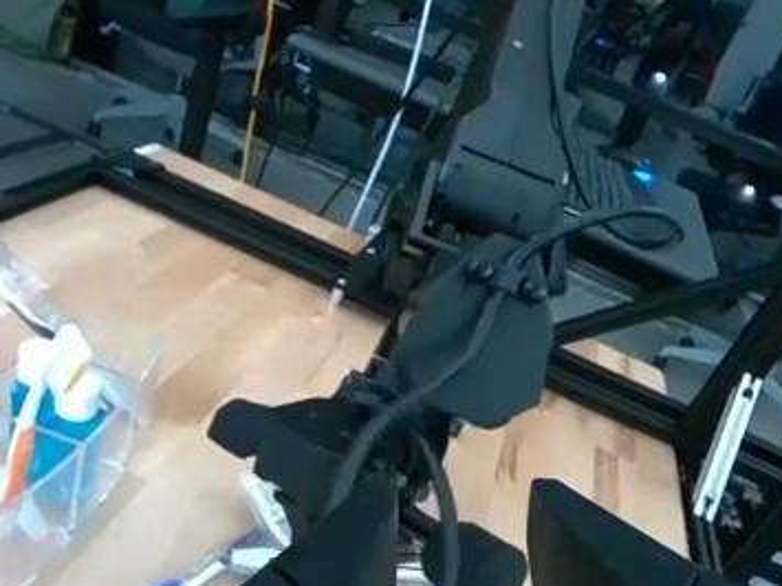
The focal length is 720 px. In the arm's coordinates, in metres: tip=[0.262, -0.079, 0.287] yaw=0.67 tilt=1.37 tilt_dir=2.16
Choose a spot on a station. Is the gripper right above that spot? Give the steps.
Station: at (16, 452)
Spot straight below the gripper: below the picture
Offset right in the picture ≈ -0.126 m
Offset up in the picture ≈ 0.185 m
Picture right, in the arm's axes = (cos(yaw), sin(yaw)) = (cos(0.67), sin(0.67)) = (0.784, 0.621)
Picture up, in the arm's axes = (-sin(yaw), cos(yaw)) = (-0.621, 0.784)
Move = offset right × picture right + offset up × picture up = -0.126 × (0.784, 0.621) + 0.185 × (-0.621, 0.784) = (-0.214, 0.067) m
Target = tip + move = (0.262, -0.079) + (-0.214, 0.067) = (0.048, -0.012) m
Length of the move = √((-0.214)² + 0.067²) = 0.224 m
Lined up (within 0.02 m)? 0.224 ≥ 0.02, so no
